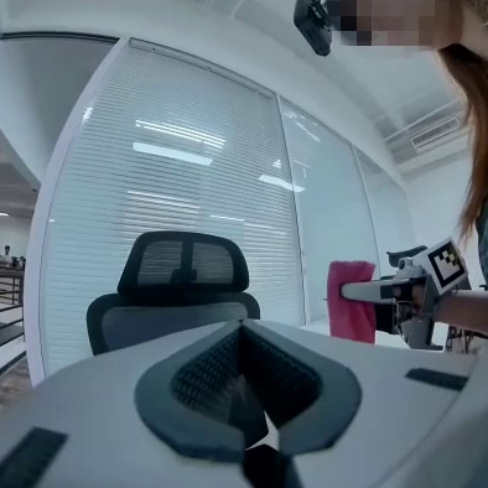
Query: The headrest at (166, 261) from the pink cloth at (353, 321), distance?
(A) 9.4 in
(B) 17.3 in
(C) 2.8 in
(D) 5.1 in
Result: (B) 17.3 in
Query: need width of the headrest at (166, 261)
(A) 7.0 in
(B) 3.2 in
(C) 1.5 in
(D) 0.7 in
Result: (A) 7.0 in
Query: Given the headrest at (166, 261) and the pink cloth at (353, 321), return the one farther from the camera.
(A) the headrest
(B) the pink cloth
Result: (A) the headrest
